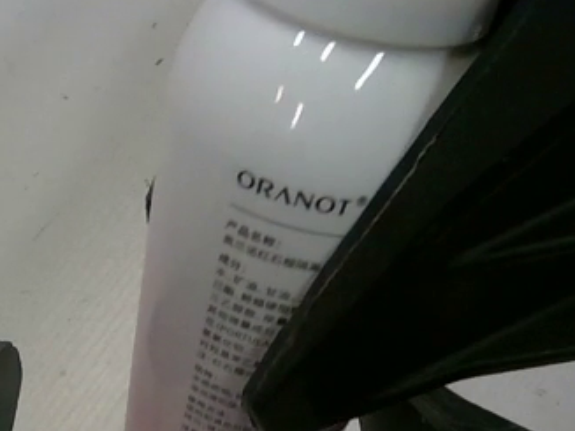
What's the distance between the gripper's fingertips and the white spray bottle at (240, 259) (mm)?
60 mm.
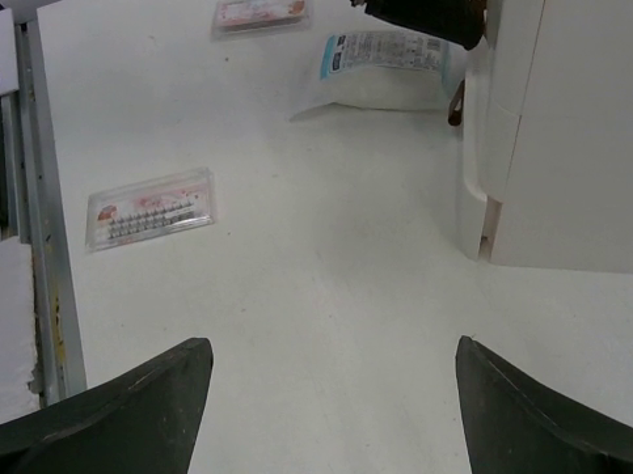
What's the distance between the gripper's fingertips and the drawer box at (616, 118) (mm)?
228 mm.
